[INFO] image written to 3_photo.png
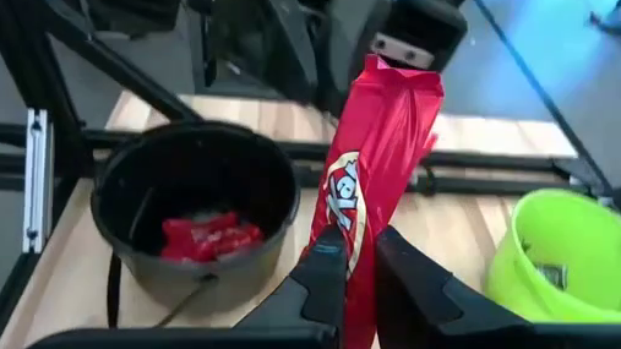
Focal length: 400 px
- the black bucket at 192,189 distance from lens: 45.9 centimeters
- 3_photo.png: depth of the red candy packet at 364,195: 10.3 centimeters
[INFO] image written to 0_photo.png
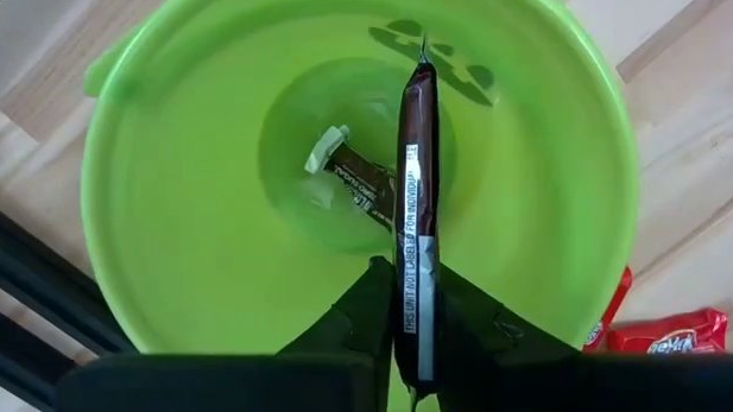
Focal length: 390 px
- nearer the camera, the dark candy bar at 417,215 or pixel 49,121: the dark candy bar at 417,215
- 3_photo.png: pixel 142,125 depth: 59.1 centimeters
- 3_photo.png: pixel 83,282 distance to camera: 42.4 centimeters
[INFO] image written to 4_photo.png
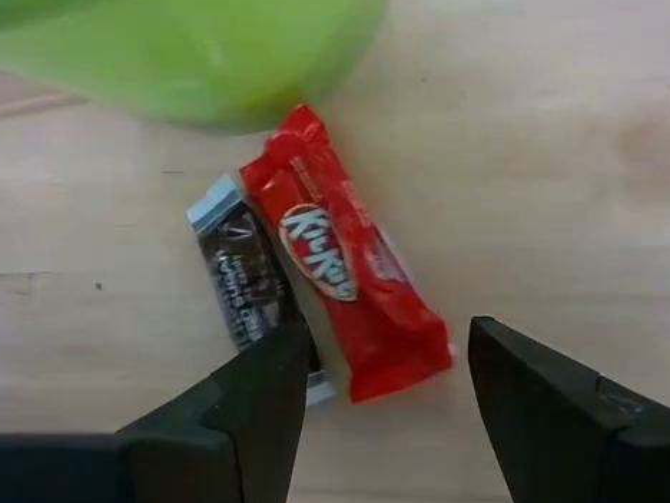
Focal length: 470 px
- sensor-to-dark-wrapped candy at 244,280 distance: 15.3 centimeters
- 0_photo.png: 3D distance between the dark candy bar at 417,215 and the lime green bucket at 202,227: 9.3 centimeters
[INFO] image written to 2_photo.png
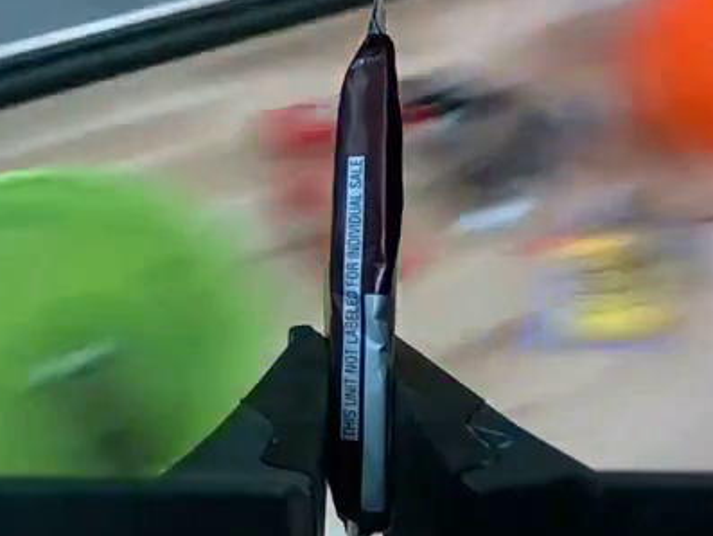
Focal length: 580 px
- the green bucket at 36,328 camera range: 26.8 centimeters
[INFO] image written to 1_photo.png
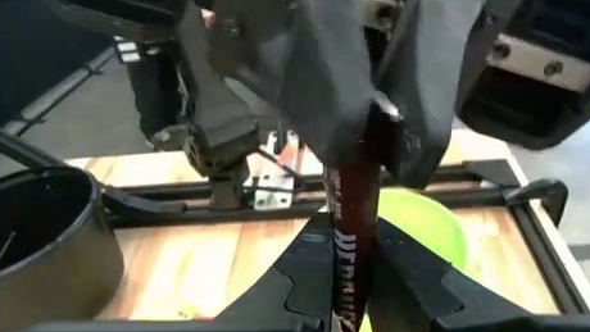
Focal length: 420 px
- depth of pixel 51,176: 50.7 centimeters
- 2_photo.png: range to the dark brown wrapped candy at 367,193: 8.3 centimeters
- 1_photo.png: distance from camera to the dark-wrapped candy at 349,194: 8.4 centimeters
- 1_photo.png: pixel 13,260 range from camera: 51.9 centimeters
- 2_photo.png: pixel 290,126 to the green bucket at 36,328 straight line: 18.4 centimeters
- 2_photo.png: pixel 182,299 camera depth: 28.3 centimeters
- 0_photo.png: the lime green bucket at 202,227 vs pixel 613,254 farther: the lime green bucket at 202,227
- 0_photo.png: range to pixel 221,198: 15.6 centimeters
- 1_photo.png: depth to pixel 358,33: 7.5 centimeters
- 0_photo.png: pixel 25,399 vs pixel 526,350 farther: pixel 25,399
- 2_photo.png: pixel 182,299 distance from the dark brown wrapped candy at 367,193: 22.1 centimeters
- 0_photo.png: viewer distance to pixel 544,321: 12.6 centimeters
